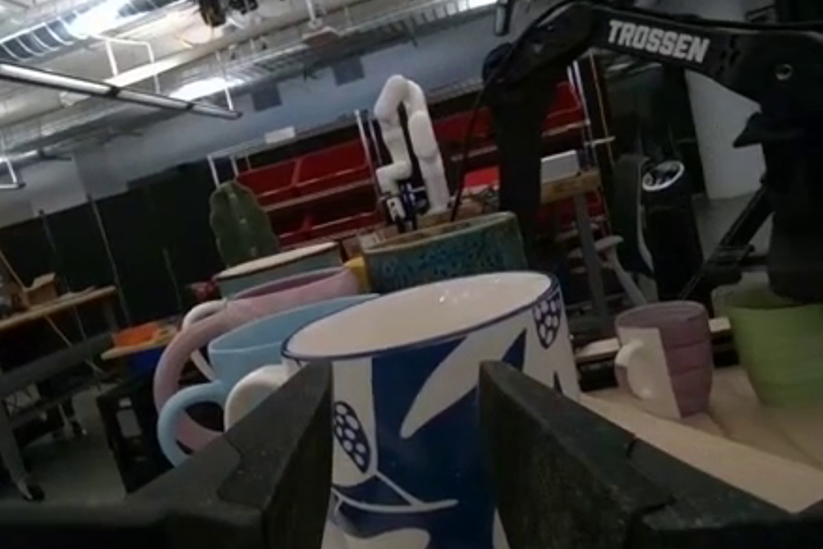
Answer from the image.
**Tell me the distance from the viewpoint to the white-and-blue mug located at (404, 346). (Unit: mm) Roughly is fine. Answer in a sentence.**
The z-distance from the camera to the white-and-blue mug located at (404, 346) is 147 mm.

